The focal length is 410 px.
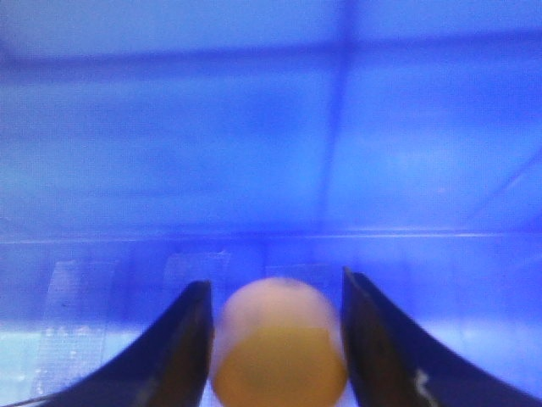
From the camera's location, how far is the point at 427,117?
115 millimetres

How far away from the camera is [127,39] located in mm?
91

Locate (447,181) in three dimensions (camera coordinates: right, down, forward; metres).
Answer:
(0.062, -0.005, 0.149)

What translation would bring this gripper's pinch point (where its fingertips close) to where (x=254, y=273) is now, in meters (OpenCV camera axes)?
(-0.009, 0.003, 0.065)

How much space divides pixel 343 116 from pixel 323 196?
0.163 ft

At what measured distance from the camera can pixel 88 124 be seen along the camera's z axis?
0.119m

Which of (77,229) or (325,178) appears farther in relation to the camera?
(77,229)

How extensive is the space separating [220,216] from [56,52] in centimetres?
9.6

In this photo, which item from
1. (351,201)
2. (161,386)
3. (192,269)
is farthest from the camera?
(192,269)

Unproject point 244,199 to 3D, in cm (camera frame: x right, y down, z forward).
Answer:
(-1.2, 0.2, 16.2)

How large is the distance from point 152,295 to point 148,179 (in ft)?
0.198

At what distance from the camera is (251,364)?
111 millimetres

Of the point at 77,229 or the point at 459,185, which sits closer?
the point at 459,185

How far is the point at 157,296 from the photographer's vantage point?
0.181 m

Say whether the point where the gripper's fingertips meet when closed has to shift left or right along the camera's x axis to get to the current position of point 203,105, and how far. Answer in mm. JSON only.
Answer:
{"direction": "left", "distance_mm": 20}

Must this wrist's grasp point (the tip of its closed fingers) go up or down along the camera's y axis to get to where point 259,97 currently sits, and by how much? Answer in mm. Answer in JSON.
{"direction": "up", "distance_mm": 57}

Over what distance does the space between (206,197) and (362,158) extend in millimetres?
62

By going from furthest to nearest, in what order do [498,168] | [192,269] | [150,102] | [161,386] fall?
[192,269] → [498,168] → [150,102] → [161,386]

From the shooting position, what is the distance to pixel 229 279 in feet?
0.597

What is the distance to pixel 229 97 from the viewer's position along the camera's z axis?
10.8 cm

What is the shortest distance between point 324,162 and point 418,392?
0.077m

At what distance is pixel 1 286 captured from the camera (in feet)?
0.612

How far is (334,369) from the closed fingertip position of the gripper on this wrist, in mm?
23

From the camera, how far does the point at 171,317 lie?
9.4 cm

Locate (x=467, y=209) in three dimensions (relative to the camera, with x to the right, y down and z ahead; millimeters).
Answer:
(77, 6, 168)

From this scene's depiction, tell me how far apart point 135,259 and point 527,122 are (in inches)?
6.35
